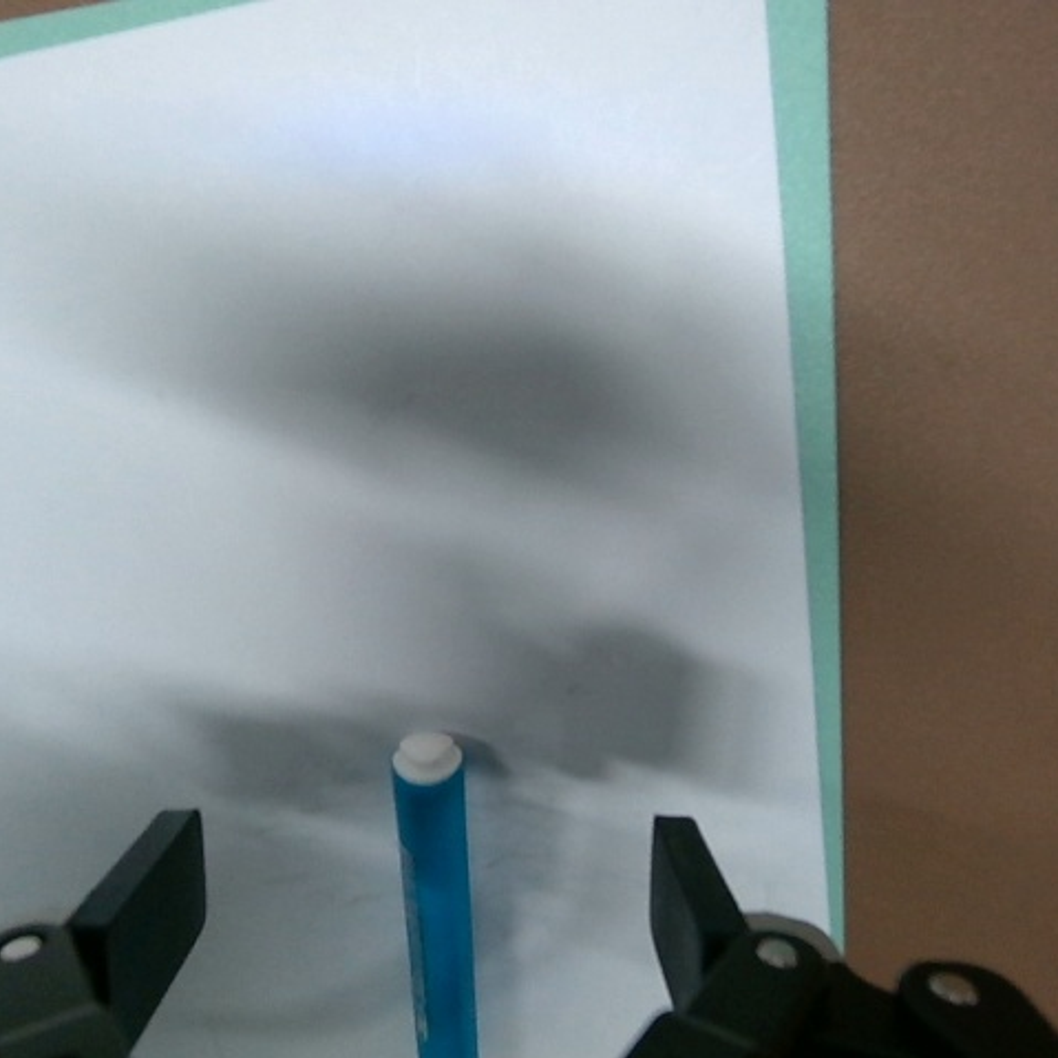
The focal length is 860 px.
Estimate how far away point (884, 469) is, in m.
0.172
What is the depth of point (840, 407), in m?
0.168
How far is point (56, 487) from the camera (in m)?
0.179
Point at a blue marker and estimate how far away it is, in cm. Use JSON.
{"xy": [434, 895], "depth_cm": 19.0}
